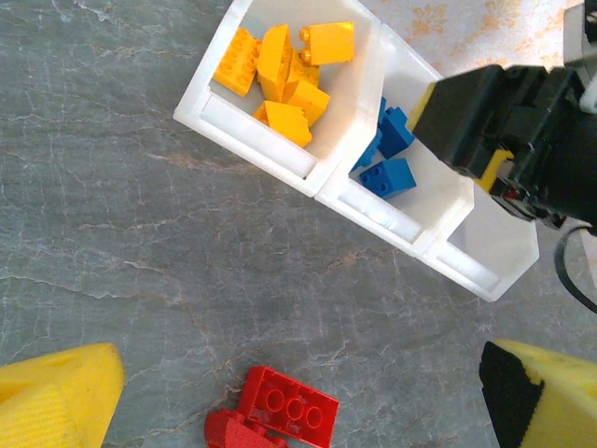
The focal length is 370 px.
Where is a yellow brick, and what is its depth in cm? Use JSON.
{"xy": [328, 41], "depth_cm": 31.6}
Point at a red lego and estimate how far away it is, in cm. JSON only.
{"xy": [276, 401], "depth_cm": 23.2}
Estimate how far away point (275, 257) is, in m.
0.29
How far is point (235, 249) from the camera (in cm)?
27.2
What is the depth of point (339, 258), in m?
0.33
